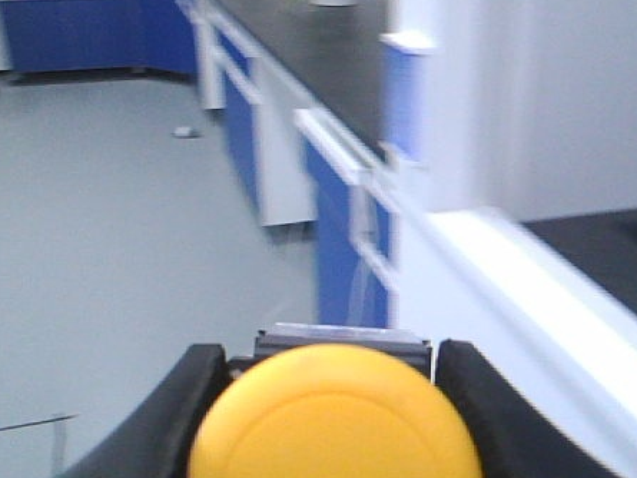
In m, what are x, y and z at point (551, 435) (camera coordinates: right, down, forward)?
(0.029, 0.024, 0.088)

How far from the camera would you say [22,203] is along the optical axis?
284.4 cm

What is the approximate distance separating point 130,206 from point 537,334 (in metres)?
2.474

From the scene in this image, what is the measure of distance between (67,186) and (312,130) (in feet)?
5.977

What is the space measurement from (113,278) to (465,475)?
7.608ft

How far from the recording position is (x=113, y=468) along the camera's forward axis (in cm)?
8.0

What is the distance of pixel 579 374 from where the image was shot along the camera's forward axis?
0.460 meters

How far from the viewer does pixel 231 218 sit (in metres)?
2.696

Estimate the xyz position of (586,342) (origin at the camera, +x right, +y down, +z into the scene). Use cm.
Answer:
(18.0, 7.0, 47.7)

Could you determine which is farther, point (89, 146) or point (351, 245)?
point (89, 146)

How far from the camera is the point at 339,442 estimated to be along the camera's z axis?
90 millimetres

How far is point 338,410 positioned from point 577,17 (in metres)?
0.599

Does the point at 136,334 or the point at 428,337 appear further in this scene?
the point at 136,334

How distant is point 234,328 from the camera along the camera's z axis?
204.8 centimetres

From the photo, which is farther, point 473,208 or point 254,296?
point 254,296

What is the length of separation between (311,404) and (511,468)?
0.025 meters

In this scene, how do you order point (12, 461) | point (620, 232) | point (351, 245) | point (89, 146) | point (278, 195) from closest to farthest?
point (620, 232) → point (351, 245) → point (12, 461) → point (278, 195) → point (89, 146)

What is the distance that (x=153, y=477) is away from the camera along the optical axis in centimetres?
7.8

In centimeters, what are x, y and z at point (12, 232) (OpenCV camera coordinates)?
(-111.1, -2.4, 260.9)

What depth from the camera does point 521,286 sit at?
547 mm

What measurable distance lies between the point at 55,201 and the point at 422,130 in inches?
98.49

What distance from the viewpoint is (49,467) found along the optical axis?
1582 millimetres

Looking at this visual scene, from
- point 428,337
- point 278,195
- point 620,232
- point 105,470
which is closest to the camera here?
point 105,470
